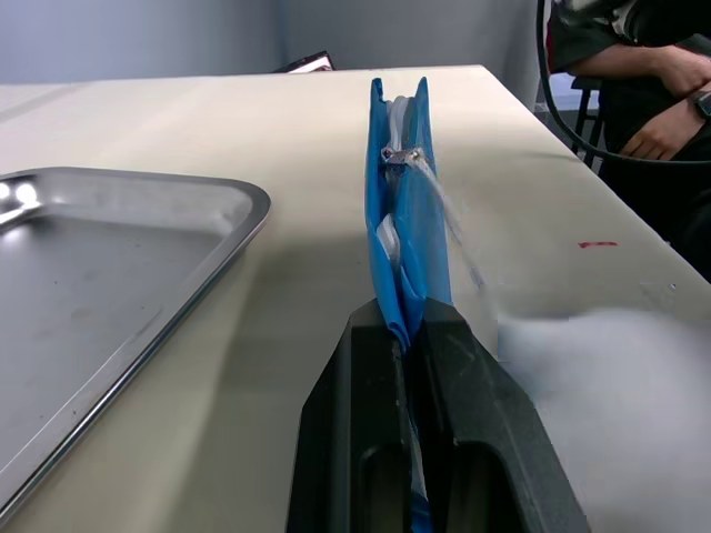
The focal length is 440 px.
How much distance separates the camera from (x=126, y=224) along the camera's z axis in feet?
0.939

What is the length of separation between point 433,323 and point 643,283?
0.579ft

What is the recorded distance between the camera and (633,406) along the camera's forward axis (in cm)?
14.9

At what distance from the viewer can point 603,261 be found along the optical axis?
0.729 ft

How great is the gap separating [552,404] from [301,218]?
179 millimetres

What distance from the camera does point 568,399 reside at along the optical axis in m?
0.153

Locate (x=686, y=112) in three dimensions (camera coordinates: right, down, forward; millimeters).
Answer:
(565, -260, 749)

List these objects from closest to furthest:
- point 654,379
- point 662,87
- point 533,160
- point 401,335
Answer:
point 401,335 < point 654,379 < point 533,160 < point 662,87

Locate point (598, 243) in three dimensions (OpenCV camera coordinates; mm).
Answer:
(130, -11, 237)

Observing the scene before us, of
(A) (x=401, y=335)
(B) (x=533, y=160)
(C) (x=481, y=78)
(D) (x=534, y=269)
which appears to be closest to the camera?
(A) (x=401, y=335)

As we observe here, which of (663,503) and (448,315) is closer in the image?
(448,315)

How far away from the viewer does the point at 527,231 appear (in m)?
0.251

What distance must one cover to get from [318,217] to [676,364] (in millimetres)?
194

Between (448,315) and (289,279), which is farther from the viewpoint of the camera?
(289,279)

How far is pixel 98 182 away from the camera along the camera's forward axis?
282 millimetres

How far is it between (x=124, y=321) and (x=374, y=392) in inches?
7.06

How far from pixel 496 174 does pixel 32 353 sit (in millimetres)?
293

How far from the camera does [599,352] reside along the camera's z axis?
0.170m

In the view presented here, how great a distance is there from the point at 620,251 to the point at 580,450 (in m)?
0.132

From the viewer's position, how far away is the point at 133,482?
0.449ft

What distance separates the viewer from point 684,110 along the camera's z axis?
75.1cm

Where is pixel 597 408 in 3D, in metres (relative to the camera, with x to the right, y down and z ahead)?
(0.082, 0.050, 0.149)
